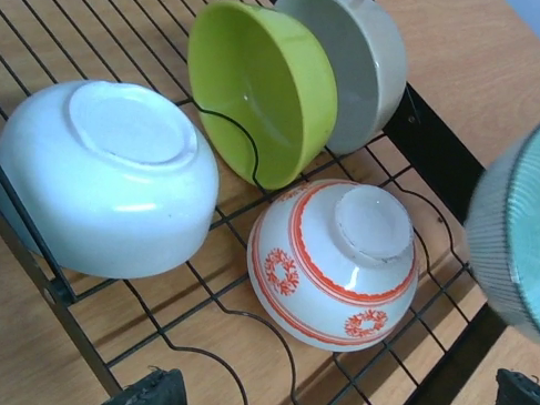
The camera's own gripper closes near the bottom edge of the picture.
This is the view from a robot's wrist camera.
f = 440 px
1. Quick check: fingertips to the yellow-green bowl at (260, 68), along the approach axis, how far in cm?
24.4 cm.
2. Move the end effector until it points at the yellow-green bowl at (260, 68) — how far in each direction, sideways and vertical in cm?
5.4 cm left, then 5.0 cm up.
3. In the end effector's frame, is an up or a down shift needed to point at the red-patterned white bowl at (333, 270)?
Down.
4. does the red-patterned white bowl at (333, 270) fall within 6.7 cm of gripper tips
No.
